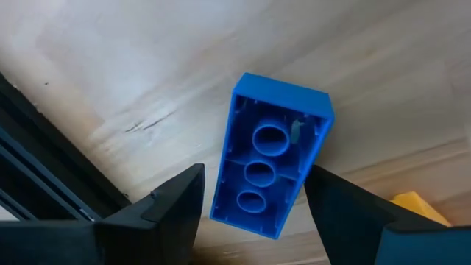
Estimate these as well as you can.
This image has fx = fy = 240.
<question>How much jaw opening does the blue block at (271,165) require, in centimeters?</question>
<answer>3.2 centimeters</answer>
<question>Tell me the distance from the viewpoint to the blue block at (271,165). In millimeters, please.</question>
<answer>89 millimeters</answer>
